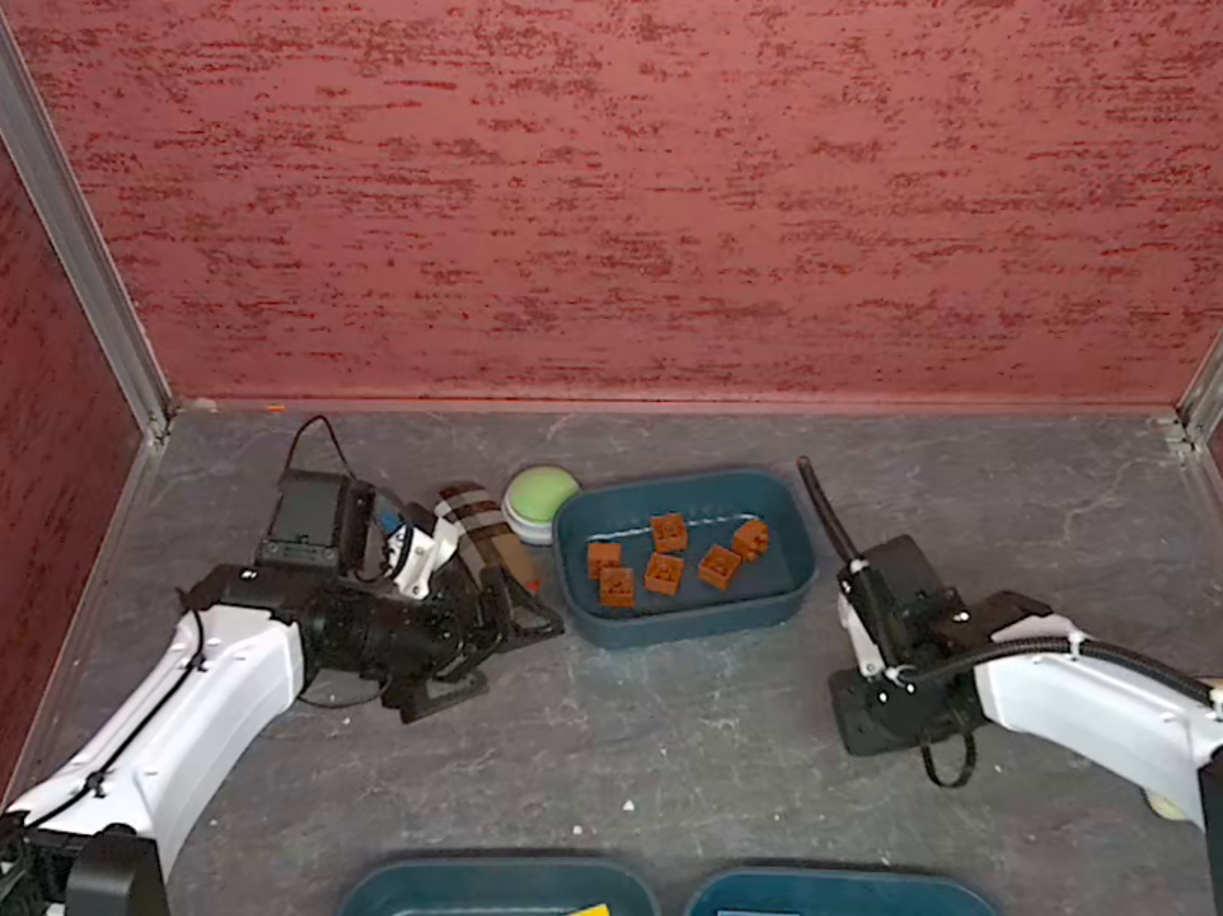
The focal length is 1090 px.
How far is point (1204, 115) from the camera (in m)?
1.012
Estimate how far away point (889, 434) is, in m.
1.236
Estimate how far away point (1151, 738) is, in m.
0.556
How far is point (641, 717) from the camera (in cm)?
99.8
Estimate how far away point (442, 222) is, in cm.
108.9
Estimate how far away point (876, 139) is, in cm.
102.3
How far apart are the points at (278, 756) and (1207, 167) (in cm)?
102.8
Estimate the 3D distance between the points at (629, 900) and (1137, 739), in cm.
42.0
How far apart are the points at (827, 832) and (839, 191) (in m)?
0.599
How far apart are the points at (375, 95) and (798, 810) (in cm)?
73.5
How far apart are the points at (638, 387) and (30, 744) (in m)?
0.720
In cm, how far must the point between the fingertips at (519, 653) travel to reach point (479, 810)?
16.8
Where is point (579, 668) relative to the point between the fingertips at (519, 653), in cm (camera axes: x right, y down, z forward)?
3.9, 3.7, 17.4
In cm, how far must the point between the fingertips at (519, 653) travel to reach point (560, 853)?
18.4
